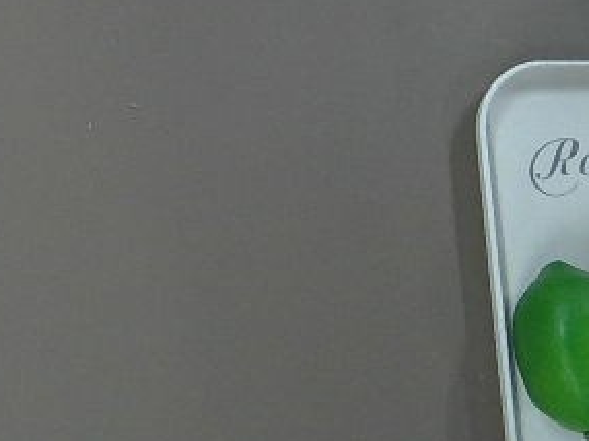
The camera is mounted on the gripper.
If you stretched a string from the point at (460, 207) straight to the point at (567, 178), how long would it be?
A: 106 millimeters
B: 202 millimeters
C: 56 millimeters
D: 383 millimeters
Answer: C
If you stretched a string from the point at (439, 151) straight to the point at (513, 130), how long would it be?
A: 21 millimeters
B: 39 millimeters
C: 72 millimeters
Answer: B
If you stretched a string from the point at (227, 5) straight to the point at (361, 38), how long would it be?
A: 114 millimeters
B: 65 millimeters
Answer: B
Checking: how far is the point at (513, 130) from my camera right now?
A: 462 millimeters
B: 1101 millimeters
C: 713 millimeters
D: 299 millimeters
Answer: A
